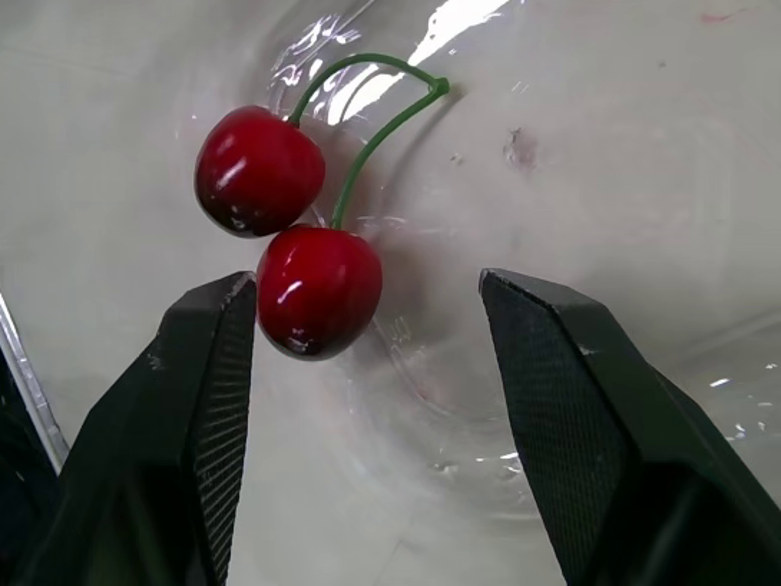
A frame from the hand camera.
**How wide is the red cherry located at column 260, row 169, so I know how far to open the claw? Use m. Use a full sentence.**
The true width of the red cherry located at column 260, row 169 is 0.027 m.

**Distance between the thin green stem located at column 442, row 85 and the red cherry located at column 260, row 169 please
Use m. Use a full sentence.**
The direct distance between the thin green stem located at column 442, row 85 and the red cherry located at column 260, row 169 works out to 0.044 m.

